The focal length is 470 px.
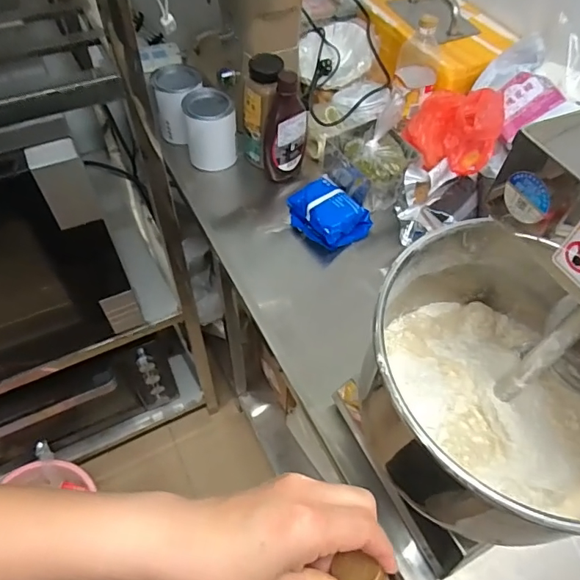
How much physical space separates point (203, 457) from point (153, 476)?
0.562ft

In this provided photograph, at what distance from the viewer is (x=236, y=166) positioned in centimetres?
98.8

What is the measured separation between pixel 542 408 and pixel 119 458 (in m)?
1.312

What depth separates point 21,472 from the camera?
3.659ft

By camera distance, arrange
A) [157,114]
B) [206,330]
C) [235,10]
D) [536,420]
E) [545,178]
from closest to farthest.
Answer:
[545,178] < [536,420] < [235,10] < [157,114] < [206,330]

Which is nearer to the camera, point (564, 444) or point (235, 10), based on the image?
point (564, 444)

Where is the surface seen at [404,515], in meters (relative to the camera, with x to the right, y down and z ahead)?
(0.143, 0.284, 0.592)

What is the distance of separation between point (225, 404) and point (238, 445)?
13.9cm

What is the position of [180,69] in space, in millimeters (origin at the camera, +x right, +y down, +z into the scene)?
(-215, -435, 930)

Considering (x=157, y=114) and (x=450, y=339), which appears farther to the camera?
(x=157, y=114)

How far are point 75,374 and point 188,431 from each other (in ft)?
1.782

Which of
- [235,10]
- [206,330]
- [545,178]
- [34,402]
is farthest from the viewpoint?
[206,330]

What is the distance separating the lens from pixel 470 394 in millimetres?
533

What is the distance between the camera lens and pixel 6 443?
1379mm

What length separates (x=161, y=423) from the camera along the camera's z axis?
56.02 inches

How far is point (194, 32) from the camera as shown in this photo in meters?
1.165

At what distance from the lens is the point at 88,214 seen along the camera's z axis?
2.318 feet

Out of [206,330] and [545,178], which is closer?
[545,178]

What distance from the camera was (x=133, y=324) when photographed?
97.4cm

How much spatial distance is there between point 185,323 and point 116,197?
1.498ft

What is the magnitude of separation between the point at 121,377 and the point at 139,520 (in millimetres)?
933

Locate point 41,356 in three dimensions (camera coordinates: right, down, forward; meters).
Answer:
(-0.494, 0.132, 0.938)

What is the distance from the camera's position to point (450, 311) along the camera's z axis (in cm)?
60.9
